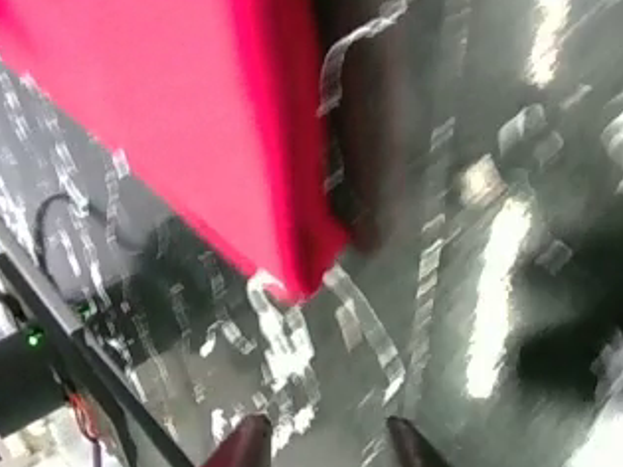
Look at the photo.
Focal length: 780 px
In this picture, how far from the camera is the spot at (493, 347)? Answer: 13.8 centimetres.
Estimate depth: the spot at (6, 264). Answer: 57.1 centimetres.
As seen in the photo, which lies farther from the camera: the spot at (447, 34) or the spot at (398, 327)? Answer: The spot at (398, 327).
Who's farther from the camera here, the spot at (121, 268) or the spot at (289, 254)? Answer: The spot at (121, 268).
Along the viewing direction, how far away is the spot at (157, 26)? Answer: 15.7 centimetres.
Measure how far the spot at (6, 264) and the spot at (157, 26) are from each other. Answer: 46.1 centimetres.
